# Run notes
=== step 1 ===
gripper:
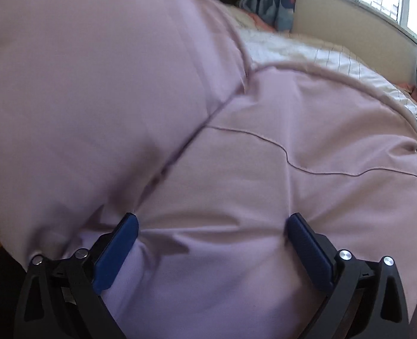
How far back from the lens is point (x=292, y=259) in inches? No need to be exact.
Approx. 3 in.
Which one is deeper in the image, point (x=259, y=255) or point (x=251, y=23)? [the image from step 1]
Point (x=251, y=23).
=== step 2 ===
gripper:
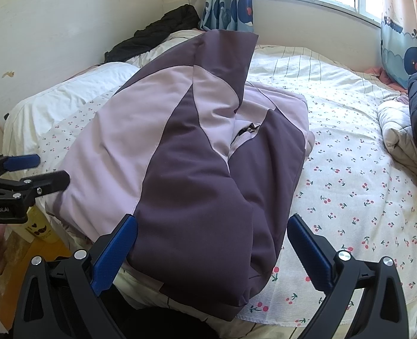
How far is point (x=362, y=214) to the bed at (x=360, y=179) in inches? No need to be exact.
Approx. 4 in.
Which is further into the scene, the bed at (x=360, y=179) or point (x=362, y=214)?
The bed at (x=360, y=179).
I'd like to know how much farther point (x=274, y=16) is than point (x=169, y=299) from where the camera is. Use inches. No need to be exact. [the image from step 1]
Approx. 28 in.
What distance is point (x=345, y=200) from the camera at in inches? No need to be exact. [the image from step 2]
Approx. 10 in.
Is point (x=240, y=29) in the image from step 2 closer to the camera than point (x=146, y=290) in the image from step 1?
No.
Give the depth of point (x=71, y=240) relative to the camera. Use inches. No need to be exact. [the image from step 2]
Approx. 9 in.
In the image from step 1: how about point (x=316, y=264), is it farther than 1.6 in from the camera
Yes.
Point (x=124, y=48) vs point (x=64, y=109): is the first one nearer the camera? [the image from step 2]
No.
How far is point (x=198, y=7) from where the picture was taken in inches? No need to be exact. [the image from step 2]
Approx. 39 in.
